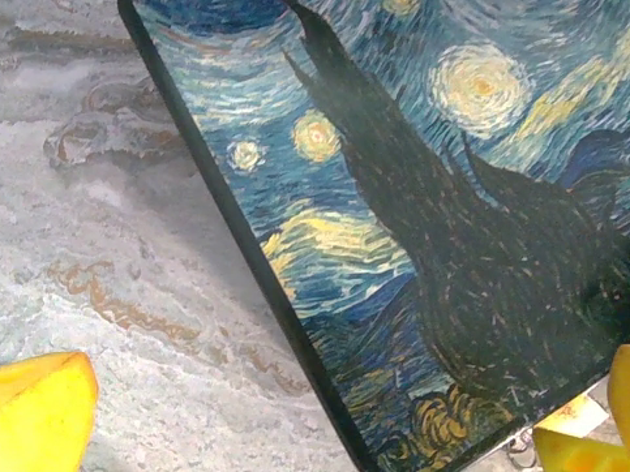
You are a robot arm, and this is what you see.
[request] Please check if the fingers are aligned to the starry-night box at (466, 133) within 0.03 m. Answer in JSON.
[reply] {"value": false}
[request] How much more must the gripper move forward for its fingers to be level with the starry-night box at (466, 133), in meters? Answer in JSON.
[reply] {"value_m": 0.080}
